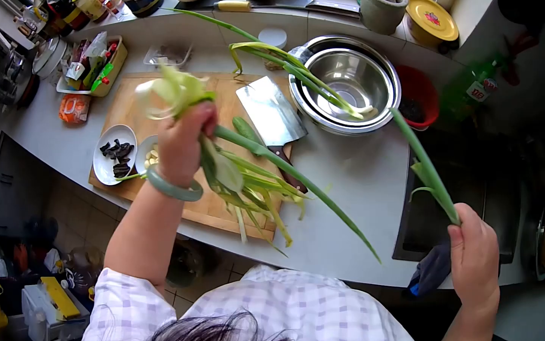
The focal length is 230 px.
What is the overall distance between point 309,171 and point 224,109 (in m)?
0.259

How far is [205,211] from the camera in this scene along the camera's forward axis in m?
0.517

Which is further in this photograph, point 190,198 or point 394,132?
point 394,132

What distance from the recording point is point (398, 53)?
18.33 inches

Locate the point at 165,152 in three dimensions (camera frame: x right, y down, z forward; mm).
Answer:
(-107, -17, 217)

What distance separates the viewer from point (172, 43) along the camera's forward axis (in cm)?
66.3

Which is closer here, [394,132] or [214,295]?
[214,295]

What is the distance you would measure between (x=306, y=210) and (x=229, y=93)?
13.58 inches

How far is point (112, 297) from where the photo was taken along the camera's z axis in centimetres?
18.8

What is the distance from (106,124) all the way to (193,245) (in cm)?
78.1

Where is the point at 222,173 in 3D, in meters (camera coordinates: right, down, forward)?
(-0.057, 0.003, 0.261)

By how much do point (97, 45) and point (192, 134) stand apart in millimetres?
722

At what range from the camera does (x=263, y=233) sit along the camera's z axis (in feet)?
1.626

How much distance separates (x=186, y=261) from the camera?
108.9 centimetres

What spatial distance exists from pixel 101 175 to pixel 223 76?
0.448 metres

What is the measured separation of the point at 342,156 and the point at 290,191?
9.13 inches

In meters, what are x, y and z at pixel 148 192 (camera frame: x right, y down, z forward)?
(-0.141, 0.026, 0.238)

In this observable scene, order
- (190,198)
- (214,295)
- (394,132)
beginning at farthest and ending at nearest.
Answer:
(394,132), (214,295), (190,198)

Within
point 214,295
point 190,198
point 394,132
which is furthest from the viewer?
point 394,132

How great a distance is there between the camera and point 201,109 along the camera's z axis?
21.4 cm

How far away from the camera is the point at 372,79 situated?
19.48 inches

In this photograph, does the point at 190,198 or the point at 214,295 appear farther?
the point at 214,295

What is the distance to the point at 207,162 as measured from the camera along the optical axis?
268mm
